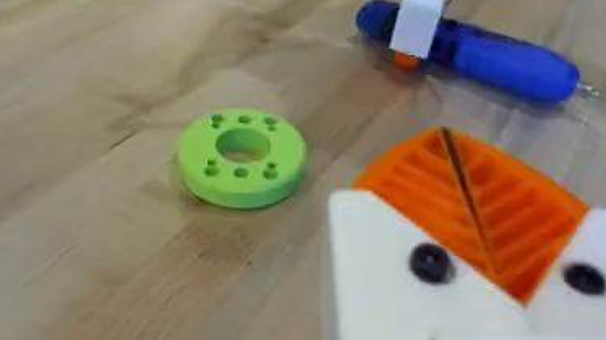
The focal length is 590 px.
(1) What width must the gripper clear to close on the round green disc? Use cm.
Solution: 8.6 cm
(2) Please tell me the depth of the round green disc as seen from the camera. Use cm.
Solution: 42.8 cm
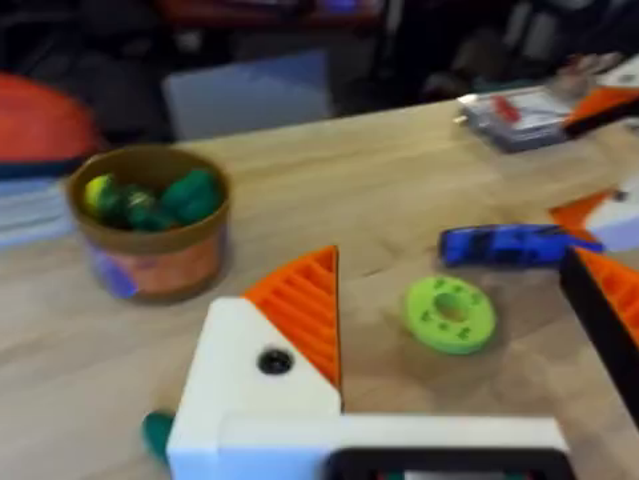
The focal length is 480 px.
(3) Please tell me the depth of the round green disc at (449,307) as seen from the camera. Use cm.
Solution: 50.0 cm
